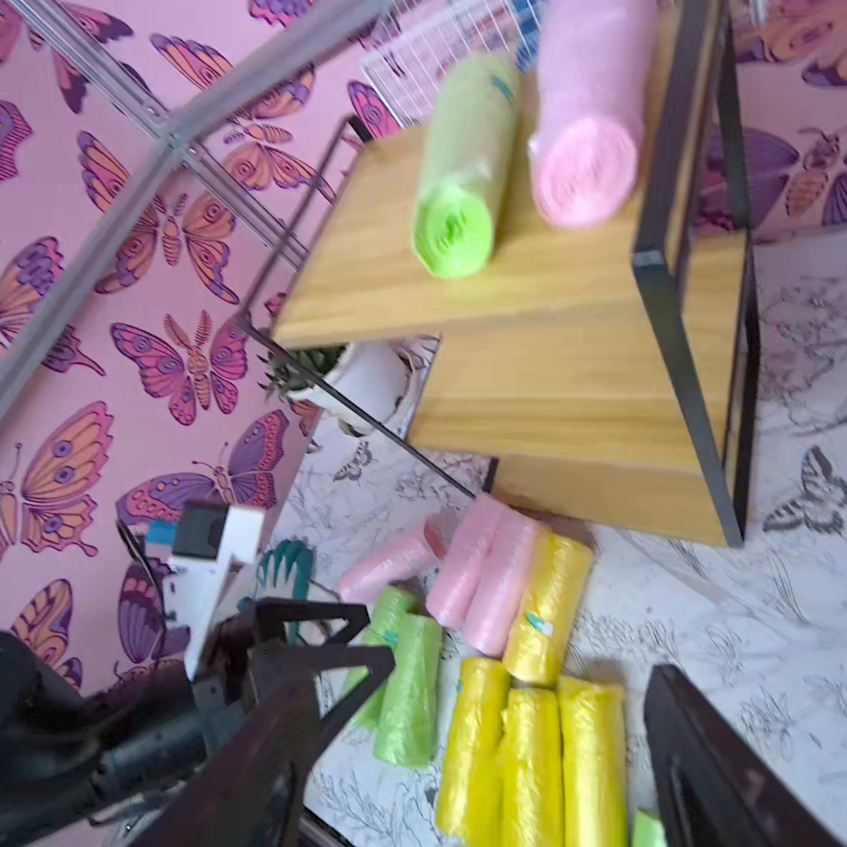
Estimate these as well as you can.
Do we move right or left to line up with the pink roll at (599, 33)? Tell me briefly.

Right.

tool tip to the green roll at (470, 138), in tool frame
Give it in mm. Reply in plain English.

To get to the green roll at (470, 138): 7 millimetres to the left, 98 millimetres up and 215 millimetres forward.

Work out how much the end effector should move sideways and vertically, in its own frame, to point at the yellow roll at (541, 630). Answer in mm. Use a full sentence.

The gripper should go 58 millimetres to the right and 288 millimetres down.

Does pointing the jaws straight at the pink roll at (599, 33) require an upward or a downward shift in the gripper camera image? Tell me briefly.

That's a move up.

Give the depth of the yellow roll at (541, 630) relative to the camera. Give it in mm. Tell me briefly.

The depth is 465 millimetres.

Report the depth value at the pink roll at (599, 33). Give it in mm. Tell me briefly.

Its depth is about 225 millimetres.

